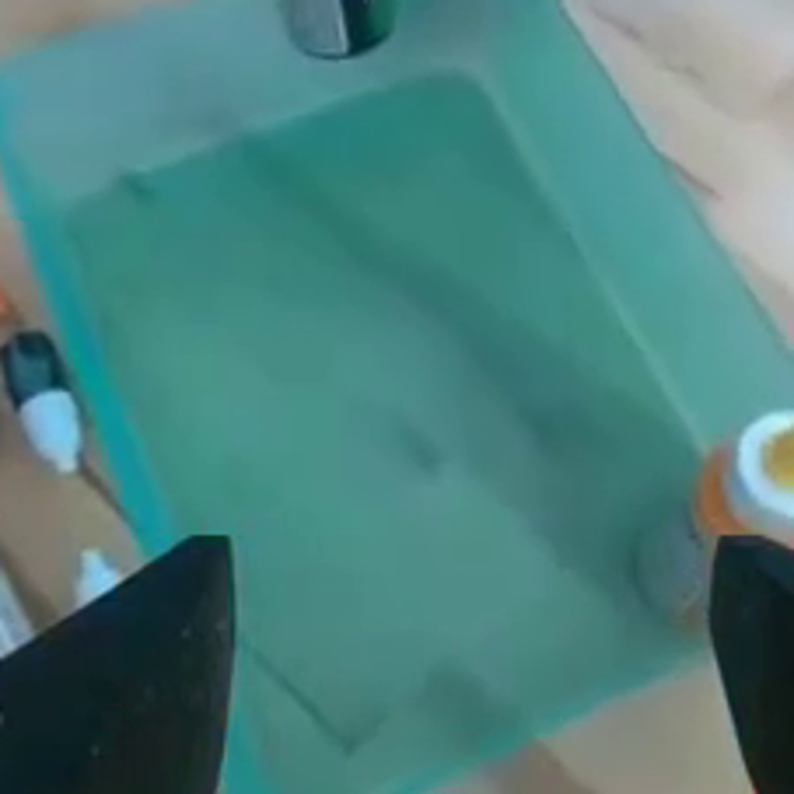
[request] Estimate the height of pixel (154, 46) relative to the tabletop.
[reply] 4.9 centimetres
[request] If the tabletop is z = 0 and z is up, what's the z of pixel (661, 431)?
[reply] 0.0 centimetres
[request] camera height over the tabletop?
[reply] 34.3 centimetres
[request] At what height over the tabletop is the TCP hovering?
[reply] 23.6 centimetres
